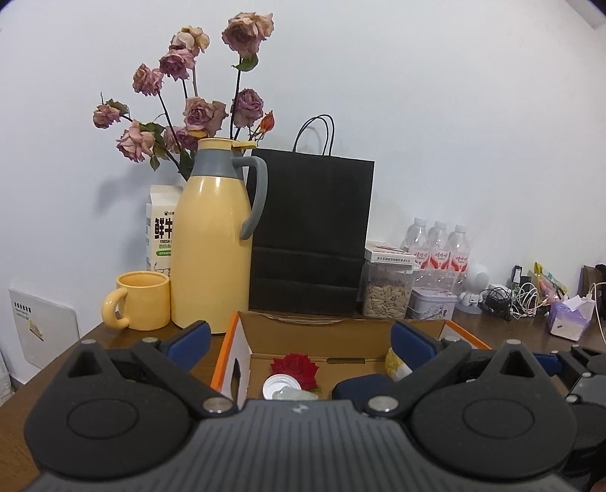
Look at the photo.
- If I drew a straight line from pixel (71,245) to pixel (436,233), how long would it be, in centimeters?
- approx. 104.2 centimeters
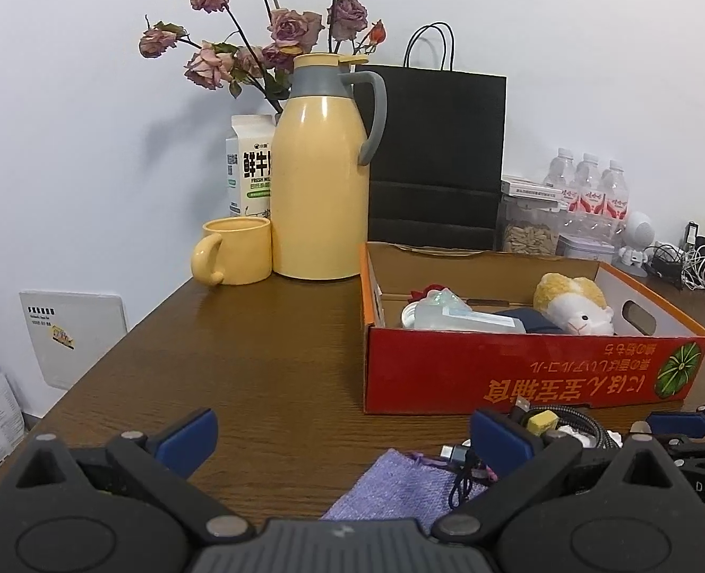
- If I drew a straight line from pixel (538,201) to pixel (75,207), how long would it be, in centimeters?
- approx. 100.4 centimeters
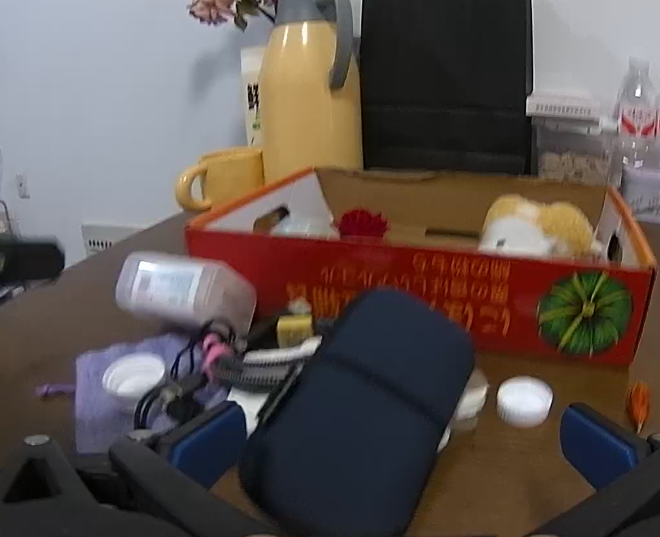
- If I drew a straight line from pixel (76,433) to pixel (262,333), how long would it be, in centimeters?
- approx. 13.2 centimeters
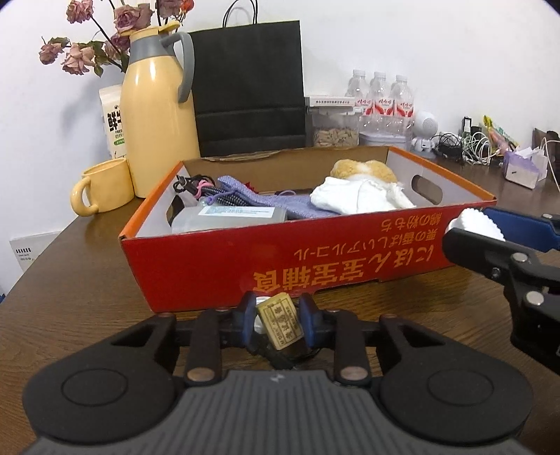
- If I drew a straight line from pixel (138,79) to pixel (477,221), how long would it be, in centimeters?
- approx. 47.3 centimeters
